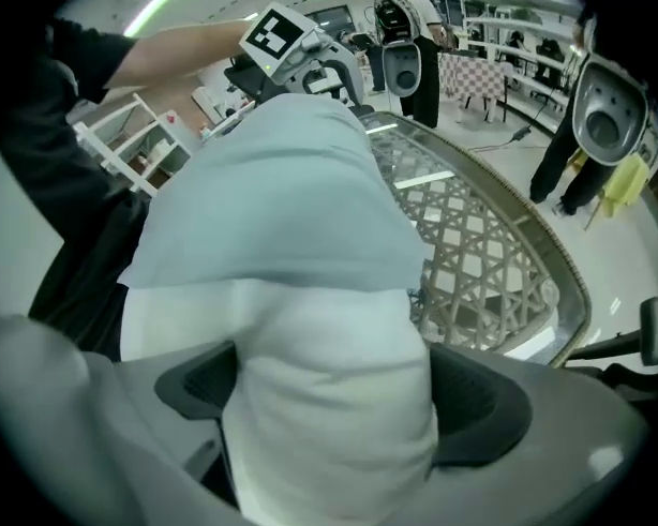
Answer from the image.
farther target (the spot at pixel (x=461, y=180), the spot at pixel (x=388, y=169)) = spot at pixel (x=388, y=169)
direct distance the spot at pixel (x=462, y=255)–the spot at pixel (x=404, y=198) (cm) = 11.7
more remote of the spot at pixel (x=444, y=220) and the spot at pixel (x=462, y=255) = spot at pixel (x=444, y=220)
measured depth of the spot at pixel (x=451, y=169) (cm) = 21.5
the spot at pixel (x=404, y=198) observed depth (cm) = 22.3
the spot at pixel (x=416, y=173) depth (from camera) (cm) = 23.8
